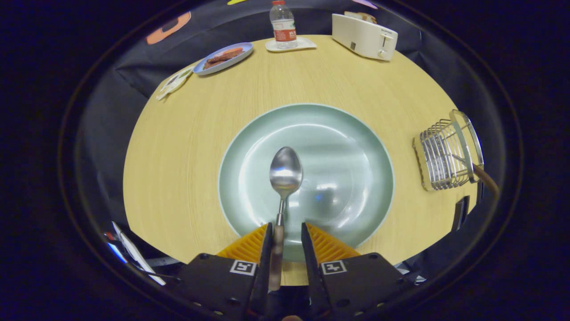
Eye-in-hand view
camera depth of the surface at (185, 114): 234 mm
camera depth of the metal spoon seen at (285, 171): 157 mm
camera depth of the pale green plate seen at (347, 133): 168 mm
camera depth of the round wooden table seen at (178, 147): 205 mm
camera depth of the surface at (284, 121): 176 mm
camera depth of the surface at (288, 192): 153 mm
